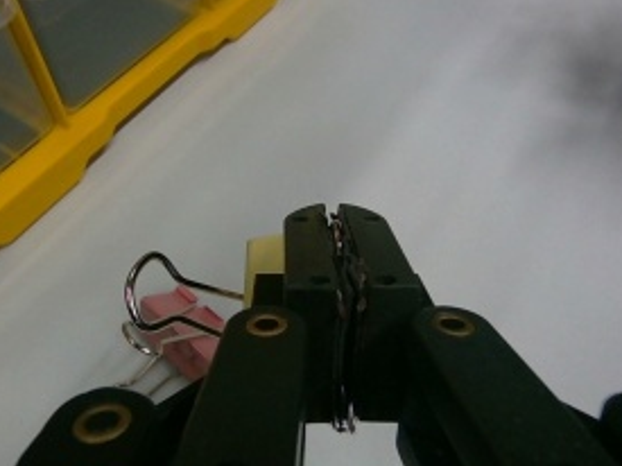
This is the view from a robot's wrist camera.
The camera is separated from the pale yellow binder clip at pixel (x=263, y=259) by 10.8 cm.
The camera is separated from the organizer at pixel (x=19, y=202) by 22.0 cm.
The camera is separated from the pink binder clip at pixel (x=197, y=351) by 19.0 cm.
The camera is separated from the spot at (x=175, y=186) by 25.6 cm.
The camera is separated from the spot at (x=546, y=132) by 30.5 cm.
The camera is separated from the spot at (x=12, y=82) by 20.3 cm.
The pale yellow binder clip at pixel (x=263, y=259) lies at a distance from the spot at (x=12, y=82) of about 16.7 cm.
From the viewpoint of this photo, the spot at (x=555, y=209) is 27.4 cm away.
